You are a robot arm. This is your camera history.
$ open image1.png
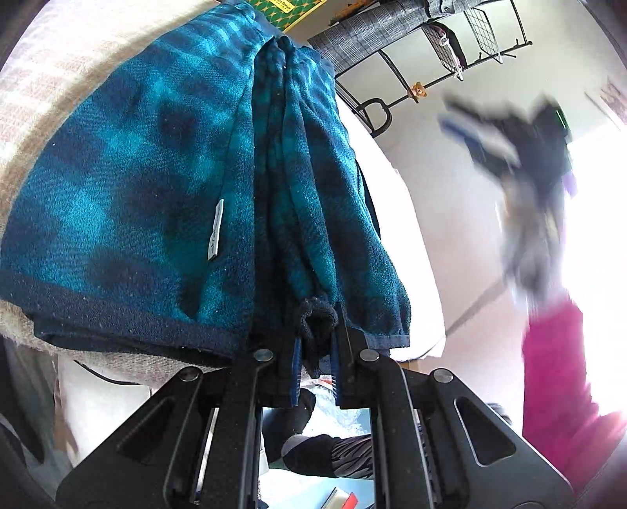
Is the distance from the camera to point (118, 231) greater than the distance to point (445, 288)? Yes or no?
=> No.
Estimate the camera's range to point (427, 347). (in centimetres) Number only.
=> 42
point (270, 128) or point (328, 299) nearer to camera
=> point (328, 299)
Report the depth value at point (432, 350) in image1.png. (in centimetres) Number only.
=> 48
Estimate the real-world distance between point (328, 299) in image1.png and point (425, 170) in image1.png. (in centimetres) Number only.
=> 147
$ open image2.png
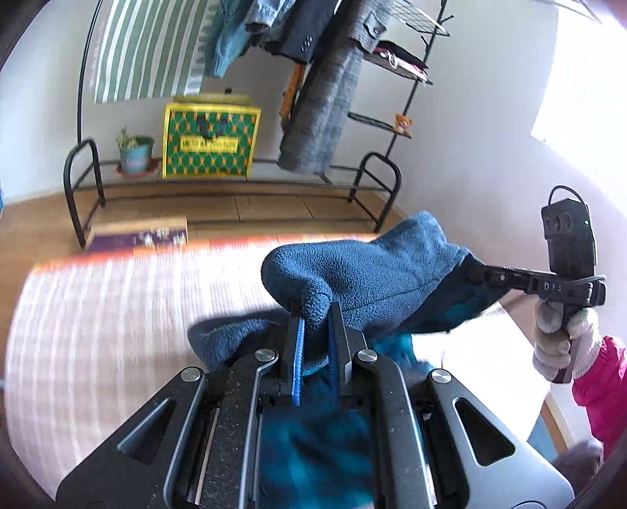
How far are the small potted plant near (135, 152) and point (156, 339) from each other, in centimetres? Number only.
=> 72
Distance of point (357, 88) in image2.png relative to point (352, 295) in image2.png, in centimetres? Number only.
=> 137
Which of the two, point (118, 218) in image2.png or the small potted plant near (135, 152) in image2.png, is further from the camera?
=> point (118, 218) in image2.png
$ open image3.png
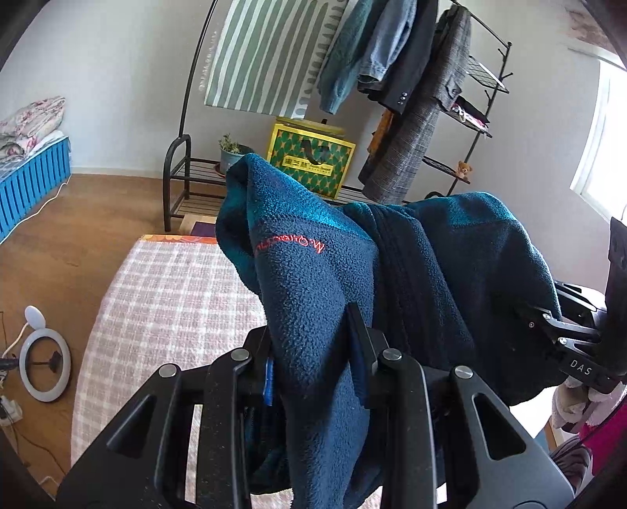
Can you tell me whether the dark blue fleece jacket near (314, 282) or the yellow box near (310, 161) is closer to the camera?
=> dark blue fleece jacket
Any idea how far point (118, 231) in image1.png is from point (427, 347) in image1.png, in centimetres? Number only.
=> 50
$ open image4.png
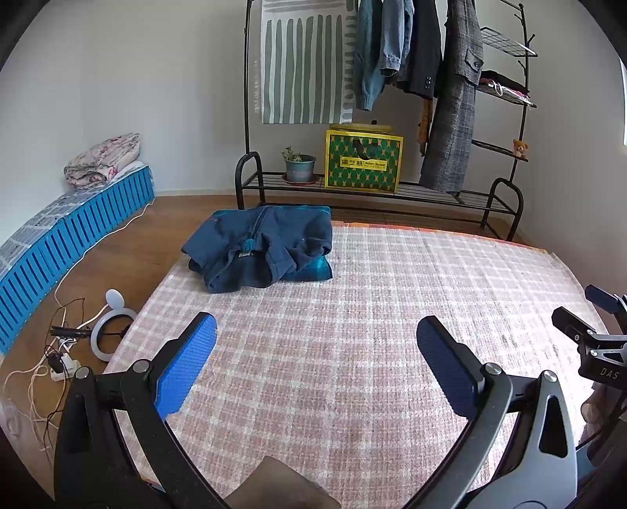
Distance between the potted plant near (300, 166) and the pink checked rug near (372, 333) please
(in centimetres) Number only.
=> 90
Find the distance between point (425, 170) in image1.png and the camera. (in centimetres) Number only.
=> 132
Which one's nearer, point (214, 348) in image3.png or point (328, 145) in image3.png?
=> point (214, 348) in image3.png
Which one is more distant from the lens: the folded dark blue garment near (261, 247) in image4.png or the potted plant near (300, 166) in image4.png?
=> potted plant
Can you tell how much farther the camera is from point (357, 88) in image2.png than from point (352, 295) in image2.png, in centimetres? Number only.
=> 99
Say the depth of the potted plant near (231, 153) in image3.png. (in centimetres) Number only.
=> 89
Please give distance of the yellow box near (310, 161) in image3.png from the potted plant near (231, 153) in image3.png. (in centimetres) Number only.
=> 32
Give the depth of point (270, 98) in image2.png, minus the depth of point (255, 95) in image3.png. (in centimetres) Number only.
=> 13
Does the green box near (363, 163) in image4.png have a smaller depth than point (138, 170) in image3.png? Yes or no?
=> Yes.
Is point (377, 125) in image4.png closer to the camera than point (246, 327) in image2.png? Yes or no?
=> No.
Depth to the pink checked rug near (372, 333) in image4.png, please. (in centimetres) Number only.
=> 36
